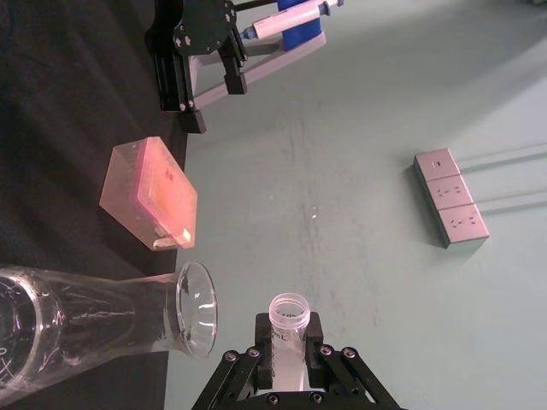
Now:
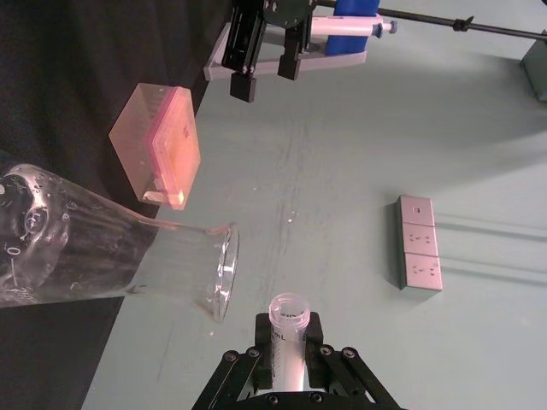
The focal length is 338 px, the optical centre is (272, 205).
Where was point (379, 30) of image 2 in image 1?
[326, 7]
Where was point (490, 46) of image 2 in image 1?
out of view
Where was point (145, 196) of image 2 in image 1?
[155, 245]
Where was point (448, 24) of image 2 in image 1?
out of view
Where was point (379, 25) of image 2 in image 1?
[324, 3]
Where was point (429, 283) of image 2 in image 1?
[473, 232]
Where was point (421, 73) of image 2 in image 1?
[399, 26]
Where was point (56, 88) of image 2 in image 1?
[32, 183]
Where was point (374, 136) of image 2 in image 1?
[371, 105]
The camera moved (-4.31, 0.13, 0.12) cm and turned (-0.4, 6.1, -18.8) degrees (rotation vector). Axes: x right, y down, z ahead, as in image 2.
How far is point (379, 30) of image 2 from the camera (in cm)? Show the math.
Match in image 1: (326, 7)
Lens distortion: small
With the camera's turn undone = (326, 7) rotated by (0.4, -6.1, 18.8) degrees = (350, 30)
Shift in x = 350 - 379 = -29 px
Pixels from centre = 350 - 272 = 78 px
Depth = (focal length · move right - pixels from centre · move ahead) / shift = (338 · (-4.31) - 78 · 0.12) / (-29) = (-1456.78 - 9.36) / (-29) = -1466.14 / (-29) = 50.6 cm
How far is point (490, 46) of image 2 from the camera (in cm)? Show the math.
Match in image 1: out of view, so can't triangulate
Depth by eye ≈ 137.5 cm
